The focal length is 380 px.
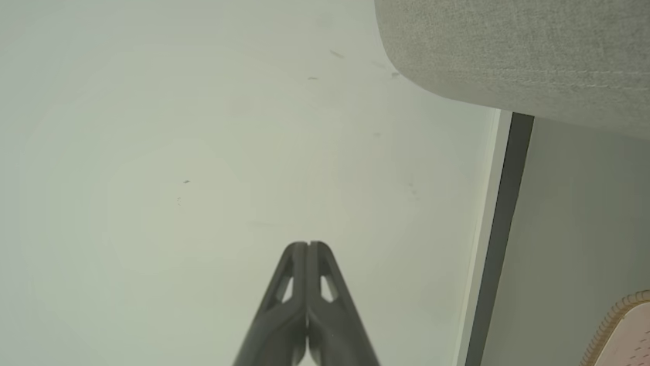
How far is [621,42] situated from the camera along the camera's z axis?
0.512ft

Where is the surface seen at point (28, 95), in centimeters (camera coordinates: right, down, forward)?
(-42.0, -12.4, 54.9)

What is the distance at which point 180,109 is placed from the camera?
586mm

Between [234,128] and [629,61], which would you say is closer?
[629,61]

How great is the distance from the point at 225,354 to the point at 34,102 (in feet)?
1.788

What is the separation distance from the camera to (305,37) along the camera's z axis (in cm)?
58.0

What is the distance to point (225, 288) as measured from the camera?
0.693 meters

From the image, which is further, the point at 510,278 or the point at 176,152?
the point at 510,278

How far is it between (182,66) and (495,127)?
1.660 feet

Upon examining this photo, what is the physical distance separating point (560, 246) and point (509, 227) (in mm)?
117

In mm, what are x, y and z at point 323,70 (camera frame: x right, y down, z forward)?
(-2, -165, 598)

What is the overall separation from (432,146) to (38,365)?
0.854m

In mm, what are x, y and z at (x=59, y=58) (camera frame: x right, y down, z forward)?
(-366, -171, 541)

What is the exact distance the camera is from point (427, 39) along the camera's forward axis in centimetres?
31.9

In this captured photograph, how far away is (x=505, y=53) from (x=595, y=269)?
0.486m

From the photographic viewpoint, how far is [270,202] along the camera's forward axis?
0.651 meters

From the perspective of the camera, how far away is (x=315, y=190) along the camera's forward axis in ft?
2.152

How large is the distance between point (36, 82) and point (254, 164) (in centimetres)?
32.2

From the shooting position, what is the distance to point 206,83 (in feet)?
1.907

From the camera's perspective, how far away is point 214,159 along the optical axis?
2.023 ft

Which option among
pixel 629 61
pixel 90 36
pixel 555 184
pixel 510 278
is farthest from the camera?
pixel 510 278

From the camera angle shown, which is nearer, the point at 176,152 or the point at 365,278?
the point at 176,152

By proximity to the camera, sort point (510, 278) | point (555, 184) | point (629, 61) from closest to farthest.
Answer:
point (629, 61), point (555, 184), point (510, 278)
